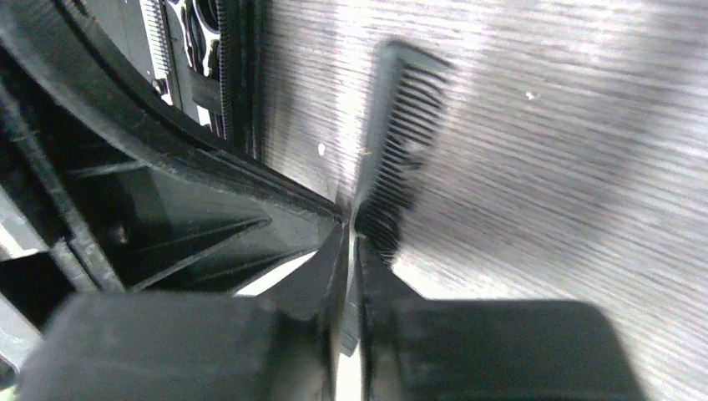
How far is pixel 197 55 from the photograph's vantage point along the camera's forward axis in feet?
0.517

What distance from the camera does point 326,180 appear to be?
0.155 m

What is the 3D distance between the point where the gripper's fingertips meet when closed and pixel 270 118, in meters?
0.065

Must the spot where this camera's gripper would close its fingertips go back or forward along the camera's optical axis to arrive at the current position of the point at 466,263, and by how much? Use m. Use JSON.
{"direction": "back", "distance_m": 0.021}

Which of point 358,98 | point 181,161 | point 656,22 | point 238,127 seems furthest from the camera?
point 238,127

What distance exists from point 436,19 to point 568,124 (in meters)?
0.045

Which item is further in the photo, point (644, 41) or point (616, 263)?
point (616, 263)

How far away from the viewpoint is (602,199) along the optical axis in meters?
0.093

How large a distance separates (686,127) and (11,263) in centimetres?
16.1

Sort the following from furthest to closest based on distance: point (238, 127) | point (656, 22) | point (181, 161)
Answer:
point (238, 127), point (181, 161), point (656, 22)

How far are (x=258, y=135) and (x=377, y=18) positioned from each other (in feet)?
0.259

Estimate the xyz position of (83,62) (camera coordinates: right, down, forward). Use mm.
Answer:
(-61, -31, 80)

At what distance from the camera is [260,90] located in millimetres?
149

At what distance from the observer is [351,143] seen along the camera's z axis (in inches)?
5.41

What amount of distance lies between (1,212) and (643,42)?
0.139 metres

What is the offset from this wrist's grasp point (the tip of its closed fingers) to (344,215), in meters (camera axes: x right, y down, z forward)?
(-0.002, -0.011, 0.008)

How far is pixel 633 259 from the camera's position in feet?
0.309

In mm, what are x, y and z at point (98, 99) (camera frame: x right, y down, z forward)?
(-57, -22, 79)

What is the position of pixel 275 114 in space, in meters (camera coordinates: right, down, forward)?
(-0.035, -0.038, 0.157)

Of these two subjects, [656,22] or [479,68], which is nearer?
[656,22]

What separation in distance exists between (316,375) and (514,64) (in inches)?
3.38

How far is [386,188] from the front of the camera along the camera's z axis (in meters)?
0.136

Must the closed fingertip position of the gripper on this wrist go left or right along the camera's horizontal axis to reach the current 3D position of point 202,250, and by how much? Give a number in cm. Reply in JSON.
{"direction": "left", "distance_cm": 4.7}

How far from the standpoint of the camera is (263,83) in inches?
5.89

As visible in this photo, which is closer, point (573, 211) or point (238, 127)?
point (573, 211)

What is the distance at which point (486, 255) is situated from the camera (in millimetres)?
122

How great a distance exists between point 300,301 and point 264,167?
0.224ft
